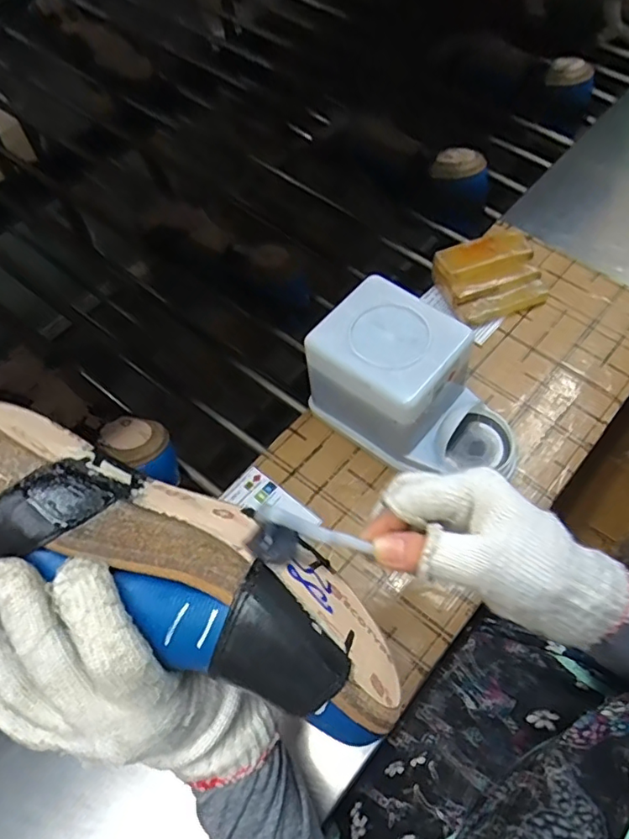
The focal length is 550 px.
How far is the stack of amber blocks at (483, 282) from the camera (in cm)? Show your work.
Opposite edges: (437, 289), (532, 246)
Actual size ~ 10.8 cm
Size in the image = sqrt((532 - 437)**2 + (289 - 246)**2) = 104 px
Depth = focal length * actual size / size in the image = 550 * 10.8 / 104 = 57.1 cm
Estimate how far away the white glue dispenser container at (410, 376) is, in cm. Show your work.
Opposite edges: (309, 331), (514, 468)
Actual size ~ 21.0 cm
Size in the image = sqrt((514 - 309)**2 + (468 - 331)**2) = 247 px
Depth = focal length * actual size / size in the image = 550 * 21.0 / 247 = 46.8 cm
